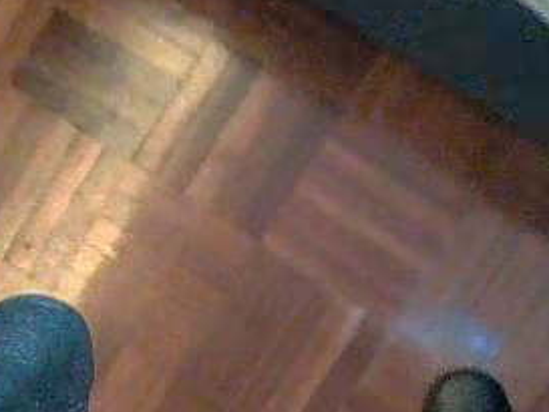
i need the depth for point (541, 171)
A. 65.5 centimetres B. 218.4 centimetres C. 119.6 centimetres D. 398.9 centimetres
A.
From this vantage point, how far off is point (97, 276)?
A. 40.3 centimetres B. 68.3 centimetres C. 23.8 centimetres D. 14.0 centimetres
B.
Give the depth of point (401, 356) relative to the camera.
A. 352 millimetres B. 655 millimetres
B.
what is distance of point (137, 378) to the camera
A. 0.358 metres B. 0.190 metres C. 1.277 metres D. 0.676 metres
D.
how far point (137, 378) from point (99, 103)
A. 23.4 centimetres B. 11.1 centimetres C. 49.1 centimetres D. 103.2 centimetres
A.
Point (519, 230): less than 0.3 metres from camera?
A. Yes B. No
B.
